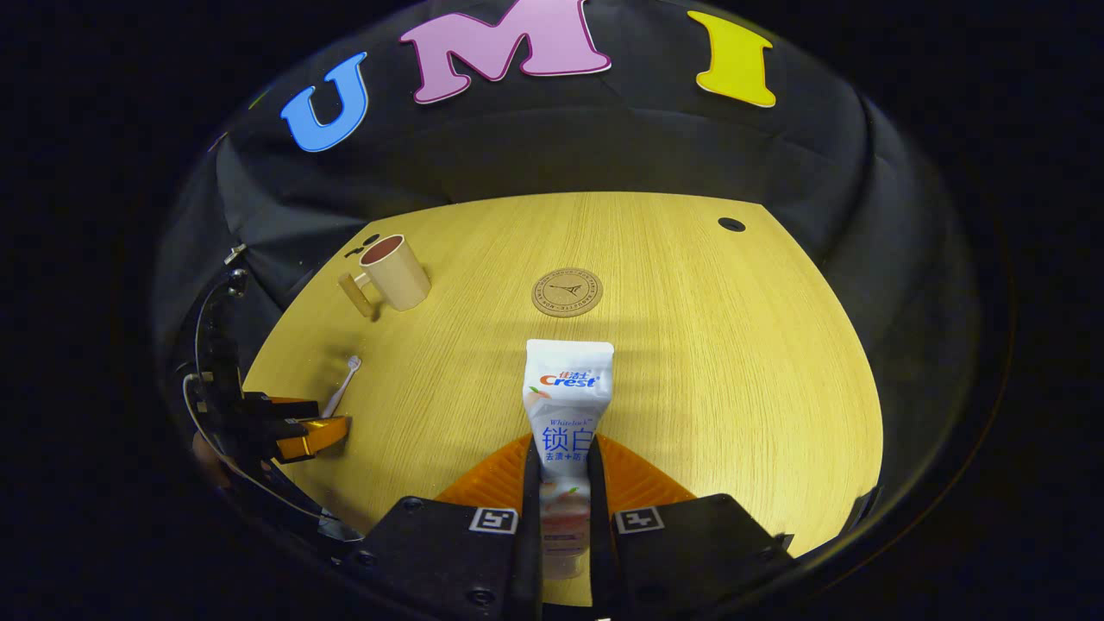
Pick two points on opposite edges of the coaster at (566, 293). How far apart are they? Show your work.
Real span ≈ 9.1 cm
Opposite edges: (532, 293), (601, 293)
Apparent span = 601 - 532 = 69 px
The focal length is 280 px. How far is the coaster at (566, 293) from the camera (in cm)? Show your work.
Distance = focal length × real span / apparent span = 280 × 9.1 / 69 = 36.9 cm
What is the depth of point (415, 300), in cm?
38.1
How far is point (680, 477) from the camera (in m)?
0.183
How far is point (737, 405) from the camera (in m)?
0.216
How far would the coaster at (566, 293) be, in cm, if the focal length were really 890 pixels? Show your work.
Distance = focal length × real span / apparent span = 890 × 9.1 / 69 = 117.4 cm
